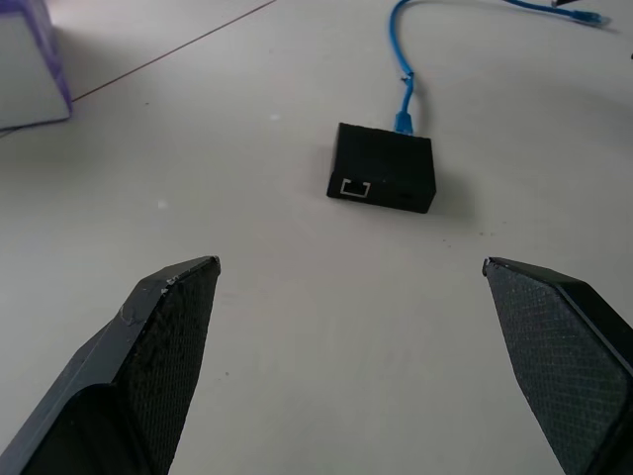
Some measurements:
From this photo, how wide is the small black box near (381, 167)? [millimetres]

Roughly 54 mm.

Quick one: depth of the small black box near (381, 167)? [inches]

Around 8.0 in.

